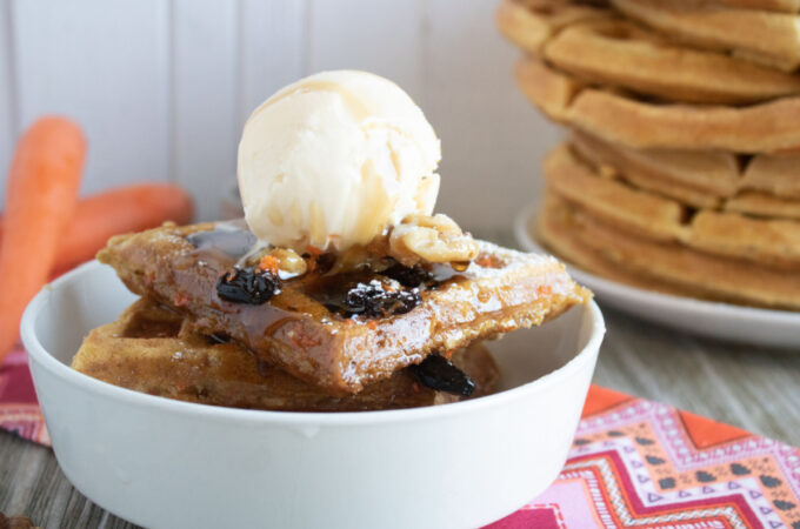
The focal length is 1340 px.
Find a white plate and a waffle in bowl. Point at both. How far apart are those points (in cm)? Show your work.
White plate: at (681, 308), depth ≈ 48.5 cm
Waffle in bowl: at (341, 301), depth ≈ 32.9 cm
Gap across the image ≈ 11.6 cm
Depth gap = 48.5 - 32.9 = 15.6 cm
Total distance = √(gap across the image² + depth gap²) = √(11.6² + 15.6²) = 19.4 cm
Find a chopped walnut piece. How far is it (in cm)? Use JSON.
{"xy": [431, 241], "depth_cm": 33.7}
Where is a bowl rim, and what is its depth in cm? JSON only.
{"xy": [270, 415], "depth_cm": 29.5}
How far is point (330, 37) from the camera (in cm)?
66.9
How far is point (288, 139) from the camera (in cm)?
34.0
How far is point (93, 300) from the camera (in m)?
0.38
